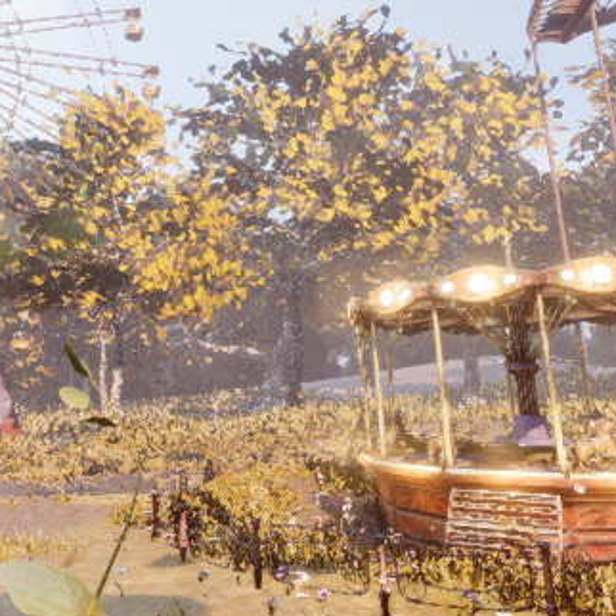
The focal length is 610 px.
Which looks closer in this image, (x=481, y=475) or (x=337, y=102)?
(x=481, y=475)

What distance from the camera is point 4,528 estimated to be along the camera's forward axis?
13577mm

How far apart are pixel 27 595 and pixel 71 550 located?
10894 mm

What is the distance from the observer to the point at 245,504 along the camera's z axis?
599 inches

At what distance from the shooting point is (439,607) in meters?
9.18

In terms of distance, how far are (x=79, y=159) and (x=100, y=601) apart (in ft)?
86.5

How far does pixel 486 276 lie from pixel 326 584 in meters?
6.24

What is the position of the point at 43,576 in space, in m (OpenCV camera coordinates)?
(-1.05, 1.05, 2.35)

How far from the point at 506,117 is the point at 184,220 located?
140 feet

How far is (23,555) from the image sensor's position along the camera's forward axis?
11.2 metres

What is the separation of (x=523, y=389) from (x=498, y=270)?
4416 mm

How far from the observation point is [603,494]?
1177cm

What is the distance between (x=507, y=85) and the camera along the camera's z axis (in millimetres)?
64357

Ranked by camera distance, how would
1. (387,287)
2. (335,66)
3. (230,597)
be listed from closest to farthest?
1. (230,597)
2. (387,287)
3. (335,66)

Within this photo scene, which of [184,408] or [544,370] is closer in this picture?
[544,370]

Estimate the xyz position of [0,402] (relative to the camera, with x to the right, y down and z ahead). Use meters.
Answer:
(-18.85, 5.75, 35.52)

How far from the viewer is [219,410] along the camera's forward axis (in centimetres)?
7339

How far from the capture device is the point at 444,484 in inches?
493

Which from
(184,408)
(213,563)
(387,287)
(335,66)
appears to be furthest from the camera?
(184,408)

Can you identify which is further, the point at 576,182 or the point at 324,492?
the point at 576,182

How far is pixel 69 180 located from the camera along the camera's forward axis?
30506 mm

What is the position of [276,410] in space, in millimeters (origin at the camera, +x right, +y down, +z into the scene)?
(-2506, 6977, 43684)

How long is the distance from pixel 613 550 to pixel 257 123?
38686mm
